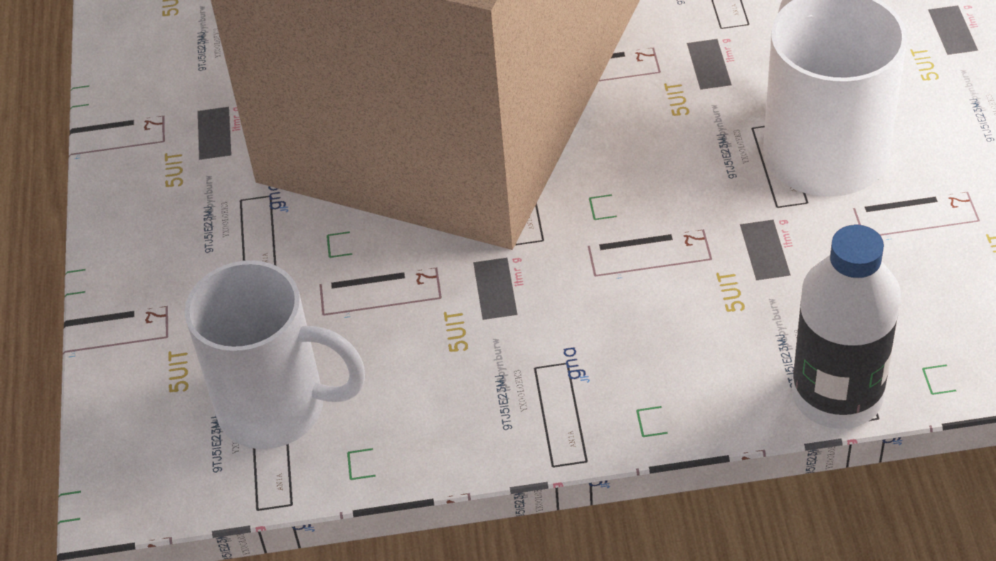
- What's the length of the vector from the mug near (x=269, y=371) to the bottle near (x=846, y=332)?
- approx. 34.6 cm
- What is the Euclidean distance between pixel (x=926, y=362) and pixel (x=326, y=89)?
- approx. 43.0 cm
- How far into the scene is pixel (x=326, y=89), counting from the camera?
- approx. 119.3 cm
- dist pixel (x=796, y=71) to pixel (x=910, y=11)?
- approx. 23.3 cm
- Need depth of the mug near (x=269, y=371) from the camera.
- approx. 109.6 cm
- Is the bottle near (x=846, y=332) less than 60 cm away from where the picture was taken? Reply YES or NO.
- NO
